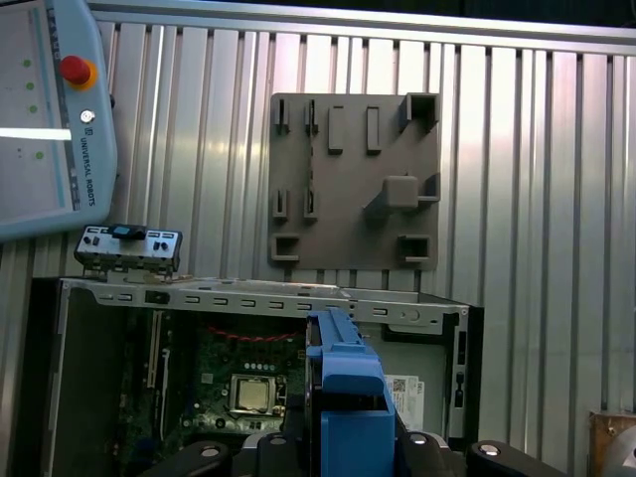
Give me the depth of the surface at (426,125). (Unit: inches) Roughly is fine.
Estimated at 19 in.
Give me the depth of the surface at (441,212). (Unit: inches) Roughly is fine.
Estimated at 19 in.
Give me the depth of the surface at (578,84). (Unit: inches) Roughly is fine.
Estimated at 20 in.
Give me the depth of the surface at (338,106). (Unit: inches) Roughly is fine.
Estimated at 19 in.
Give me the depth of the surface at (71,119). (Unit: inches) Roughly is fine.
Estimated at 18 in.
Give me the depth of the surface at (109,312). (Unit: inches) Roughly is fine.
Estimated at 16 in.
